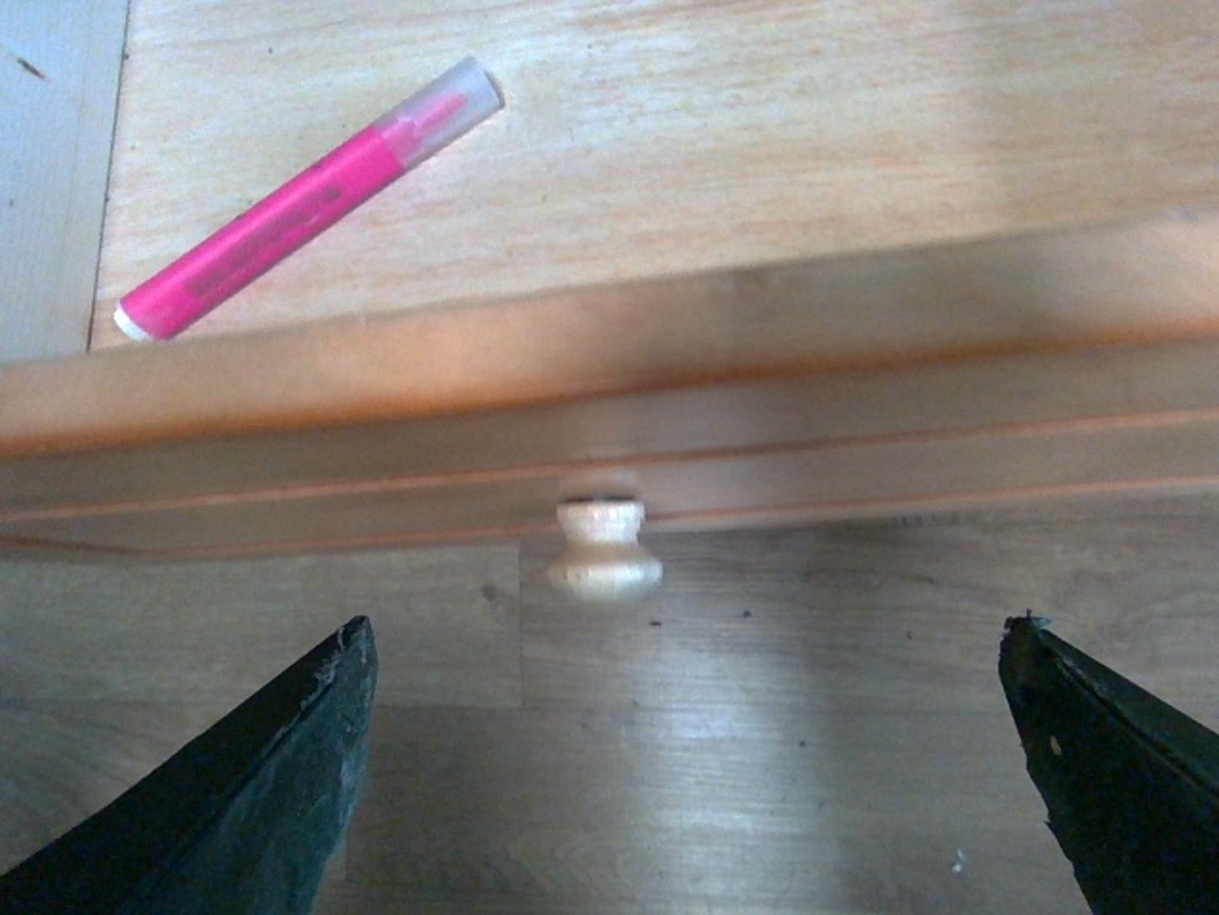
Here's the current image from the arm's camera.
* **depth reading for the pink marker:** 219 millimeters
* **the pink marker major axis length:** 134 millimeters
